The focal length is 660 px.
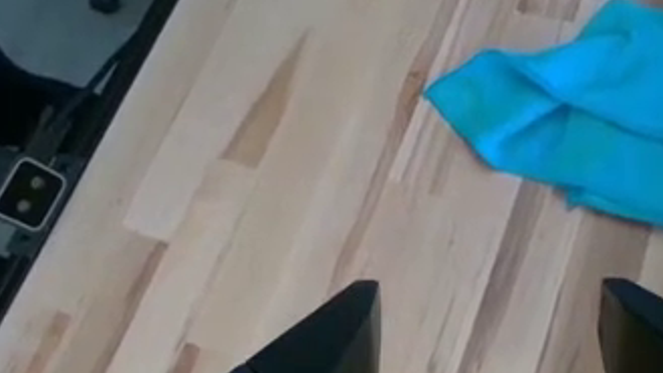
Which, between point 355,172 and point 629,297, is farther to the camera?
point 355,172

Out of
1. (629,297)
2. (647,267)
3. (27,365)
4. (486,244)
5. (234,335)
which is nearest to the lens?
(629,297)

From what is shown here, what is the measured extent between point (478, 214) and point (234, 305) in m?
0.17

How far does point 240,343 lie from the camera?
0.44 meters

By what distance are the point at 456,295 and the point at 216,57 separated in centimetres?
26.8

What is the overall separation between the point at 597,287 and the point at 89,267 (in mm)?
349

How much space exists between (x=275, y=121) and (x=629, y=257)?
0.27 metres

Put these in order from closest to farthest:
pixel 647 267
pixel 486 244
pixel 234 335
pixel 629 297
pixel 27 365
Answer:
1. pixel 629 297
2. pixel 647 267
3. pixel 486 244
4. pixel 234 335
5. pixel 27 365

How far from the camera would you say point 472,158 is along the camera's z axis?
43.4cm

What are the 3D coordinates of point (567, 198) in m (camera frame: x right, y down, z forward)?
(0.151, 0.008, 0.400)

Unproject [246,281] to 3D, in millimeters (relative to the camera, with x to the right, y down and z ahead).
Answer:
(-54, 64, 452)

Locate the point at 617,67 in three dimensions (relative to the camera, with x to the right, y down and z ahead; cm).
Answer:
(18.5, -7.7, 40.1)

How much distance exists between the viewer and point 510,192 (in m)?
0.42

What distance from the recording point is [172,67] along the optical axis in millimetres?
539

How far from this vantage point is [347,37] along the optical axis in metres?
0.50

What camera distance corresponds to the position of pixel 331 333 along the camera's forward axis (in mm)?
85

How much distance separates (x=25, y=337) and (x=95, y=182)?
0.12 meters

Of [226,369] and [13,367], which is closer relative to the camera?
[226,369]

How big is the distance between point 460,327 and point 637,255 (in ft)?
0.39

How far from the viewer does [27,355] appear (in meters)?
0.48

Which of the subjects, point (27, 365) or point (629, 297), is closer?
point (629, 297)

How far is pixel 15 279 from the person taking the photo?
19.96 inches

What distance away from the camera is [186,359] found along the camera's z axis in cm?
44.5
